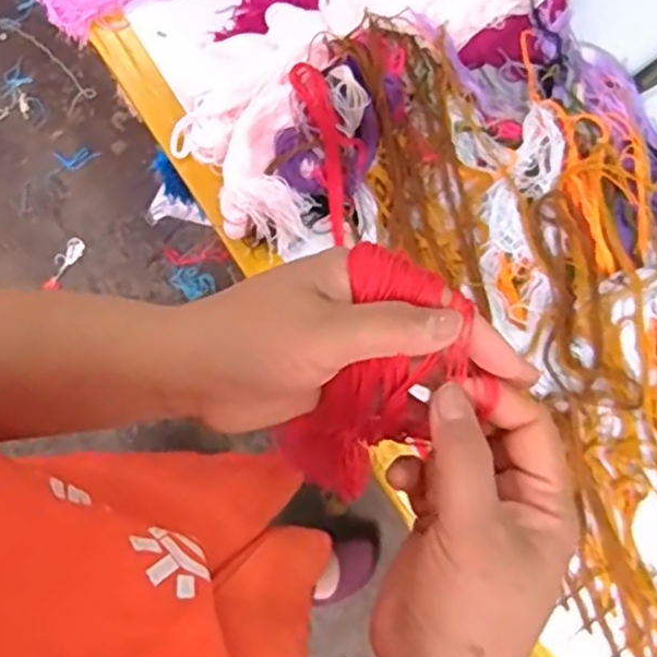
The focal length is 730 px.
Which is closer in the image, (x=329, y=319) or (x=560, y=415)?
(x=329, y=319)

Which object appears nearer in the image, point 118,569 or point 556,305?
point 118,569

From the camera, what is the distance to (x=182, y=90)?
72.1 centimetres

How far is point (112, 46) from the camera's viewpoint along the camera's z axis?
747 millimetres

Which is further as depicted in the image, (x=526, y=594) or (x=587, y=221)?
(x=587, y=221)

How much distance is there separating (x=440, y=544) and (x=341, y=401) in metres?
0.078

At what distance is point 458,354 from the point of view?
0.320m

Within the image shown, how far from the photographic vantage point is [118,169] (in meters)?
1.382

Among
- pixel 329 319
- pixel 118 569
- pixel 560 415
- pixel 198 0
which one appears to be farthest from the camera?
pixel 198 0

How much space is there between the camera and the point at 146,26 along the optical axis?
0.756 metres

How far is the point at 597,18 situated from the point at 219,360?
72.2cm

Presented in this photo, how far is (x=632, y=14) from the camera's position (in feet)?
2.680

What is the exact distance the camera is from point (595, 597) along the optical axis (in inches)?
27.47

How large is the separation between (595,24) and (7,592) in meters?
0.821

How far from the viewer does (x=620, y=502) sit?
2.268 feet

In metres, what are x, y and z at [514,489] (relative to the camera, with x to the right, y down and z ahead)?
(0.076, 0.065, 0.318)

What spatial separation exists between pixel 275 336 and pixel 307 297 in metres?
0.021

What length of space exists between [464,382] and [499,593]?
81 millimetres

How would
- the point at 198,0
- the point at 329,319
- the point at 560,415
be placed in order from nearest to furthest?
the point at 329,319 → the point at 560,415 → the point at 198,0

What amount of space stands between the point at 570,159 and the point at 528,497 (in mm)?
477

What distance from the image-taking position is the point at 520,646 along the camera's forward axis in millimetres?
297

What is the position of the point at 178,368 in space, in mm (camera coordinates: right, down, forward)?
(-62, 16, 297)

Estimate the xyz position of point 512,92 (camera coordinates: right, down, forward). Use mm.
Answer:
(198, -256, 781)
